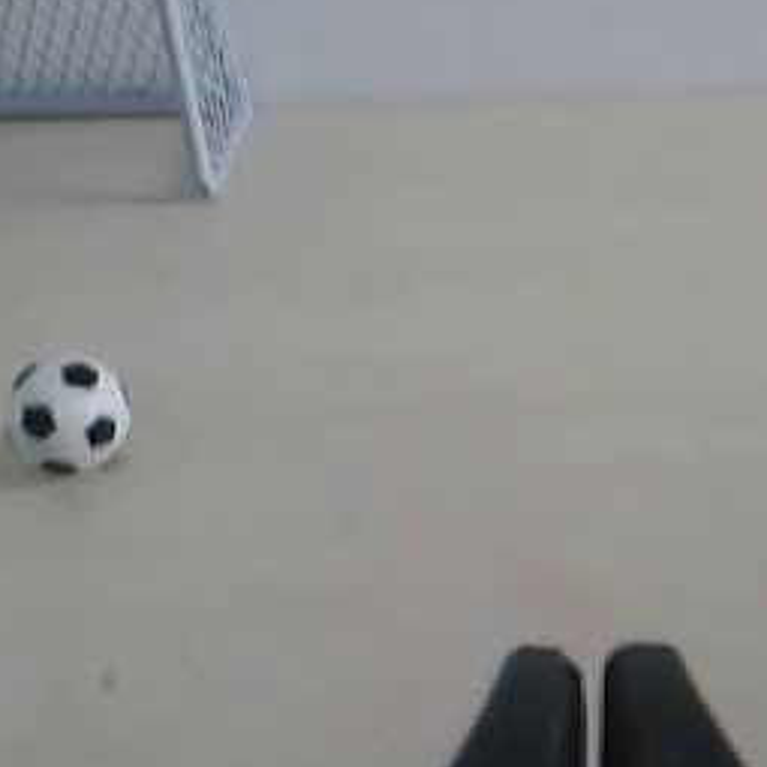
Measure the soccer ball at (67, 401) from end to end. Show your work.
Real span ≈ 3.6 cm
Edge pixels: (67, 353), (67, 473)
Apparent span = 473 − 353 = 120 px
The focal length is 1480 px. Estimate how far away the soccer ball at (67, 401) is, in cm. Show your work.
Depth = focal length × real span / apparent span = 1480 × 3.6 / 120 = 44.4 cm
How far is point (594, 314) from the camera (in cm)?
52.3
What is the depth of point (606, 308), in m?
0.527
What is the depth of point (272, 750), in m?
0.364
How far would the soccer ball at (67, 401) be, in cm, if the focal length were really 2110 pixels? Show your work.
Depth = focal length × real span / apparent span = 2110 × 3.6 / 120 = 63.3 cm
